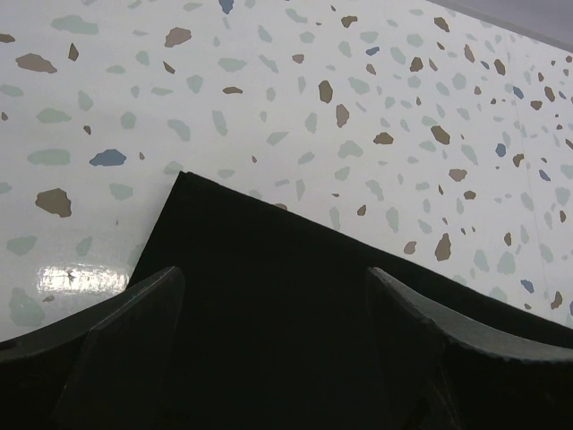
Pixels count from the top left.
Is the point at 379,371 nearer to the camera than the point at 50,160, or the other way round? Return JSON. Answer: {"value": "point at 50,160"}
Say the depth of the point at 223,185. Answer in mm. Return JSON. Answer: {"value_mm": 230}
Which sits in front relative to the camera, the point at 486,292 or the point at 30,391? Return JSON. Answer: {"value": "point at 30,391"}
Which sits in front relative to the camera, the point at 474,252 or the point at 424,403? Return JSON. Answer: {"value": "point at 424,403"}
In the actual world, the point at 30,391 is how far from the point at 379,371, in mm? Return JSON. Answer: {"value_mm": 214}
